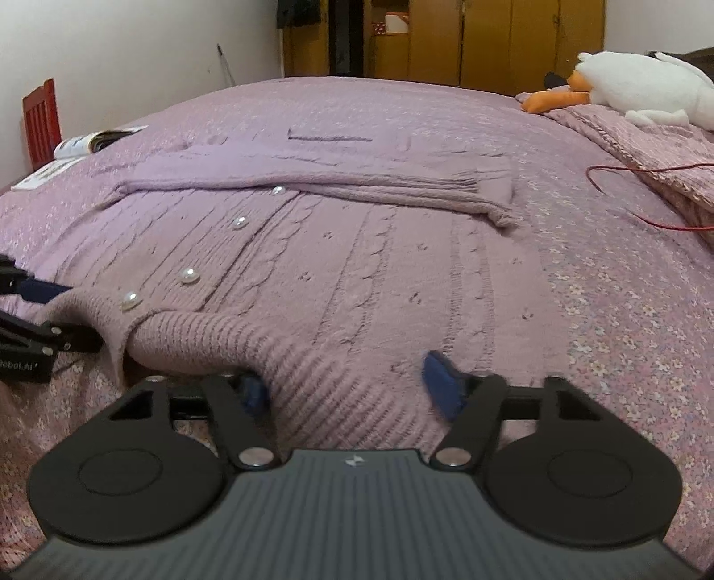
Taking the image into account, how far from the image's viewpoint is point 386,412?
0.349 feet

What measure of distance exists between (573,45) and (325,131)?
9.169 ft

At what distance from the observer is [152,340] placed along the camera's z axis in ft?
0.395

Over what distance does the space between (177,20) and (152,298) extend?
263.4 centimetres

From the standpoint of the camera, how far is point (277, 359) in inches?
4.43

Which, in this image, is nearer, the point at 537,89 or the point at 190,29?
the point at 190,29

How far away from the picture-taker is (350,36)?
2.590m

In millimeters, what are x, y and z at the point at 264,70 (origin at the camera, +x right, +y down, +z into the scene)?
(-912, -2083, 2781)

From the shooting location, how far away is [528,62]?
2020mm

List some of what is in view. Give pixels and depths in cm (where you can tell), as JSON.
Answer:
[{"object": "red chair", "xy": [43, 120]}, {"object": "lilac knit cardigan", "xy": [357, 267], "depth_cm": 22.0}, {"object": "magazine", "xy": [98, 138], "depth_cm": 54.4}, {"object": "thin red cable", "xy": [638, 170]}]

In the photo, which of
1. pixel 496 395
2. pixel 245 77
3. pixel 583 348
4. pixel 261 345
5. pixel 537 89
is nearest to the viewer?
pixel 496 395

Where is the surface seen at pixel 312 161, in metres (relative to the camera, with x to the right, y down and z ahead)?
(-0.047, -0.129, 0.348)

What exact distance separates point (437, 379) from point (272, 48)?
12.092ft

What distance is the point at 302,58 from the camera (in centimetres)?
280.8

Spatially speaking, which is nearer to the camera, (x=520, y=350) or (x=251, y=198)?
(x=520, y=350)

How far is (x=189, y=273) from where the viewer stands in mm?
211

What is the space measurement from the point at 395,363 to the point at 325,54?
127.34 inches

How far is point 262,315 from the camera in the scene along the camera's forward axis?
0.605ft
